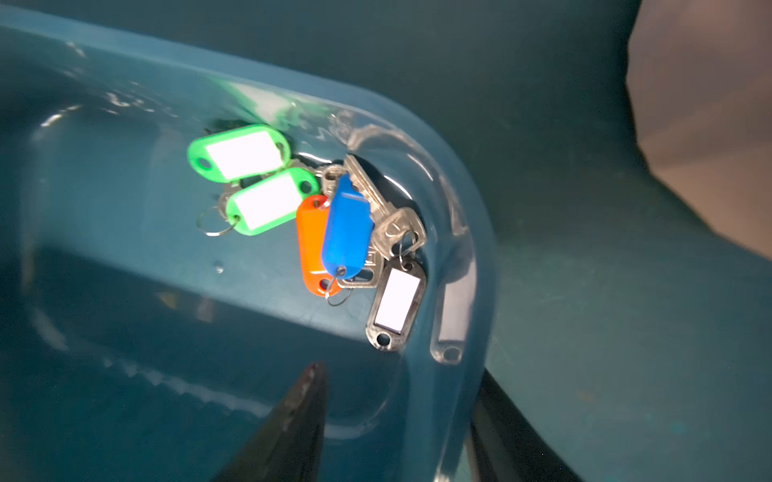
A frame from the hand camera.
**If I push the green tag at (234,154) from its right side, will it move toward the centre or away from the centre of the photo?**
away from the centre

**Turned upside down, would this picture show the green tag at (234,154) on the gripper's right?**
yes

